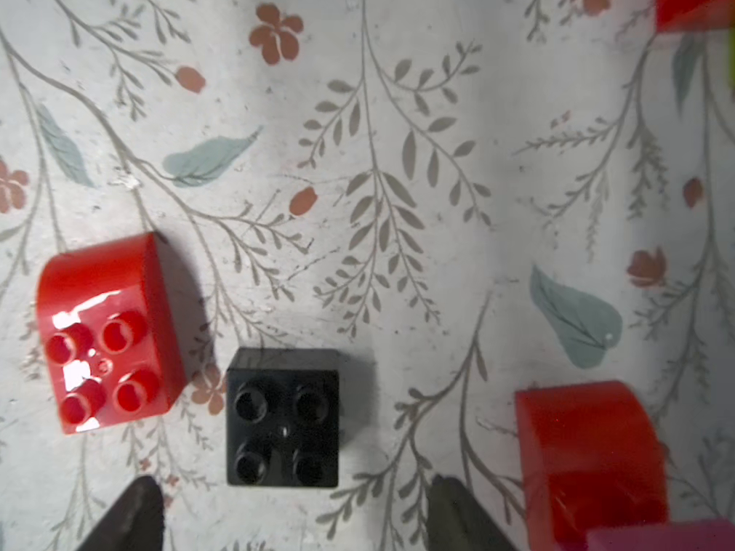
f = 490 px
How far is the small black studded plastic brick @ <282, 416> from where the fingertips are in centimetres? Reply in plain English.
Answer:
The small black studded plastic brick @ <282, 416> is located 4.2 centimeters from the end effector's fingertips.
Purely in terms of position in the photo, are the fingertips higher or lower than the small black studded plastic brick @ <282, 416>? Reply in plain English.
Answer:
The fingertips are lower in the photo.
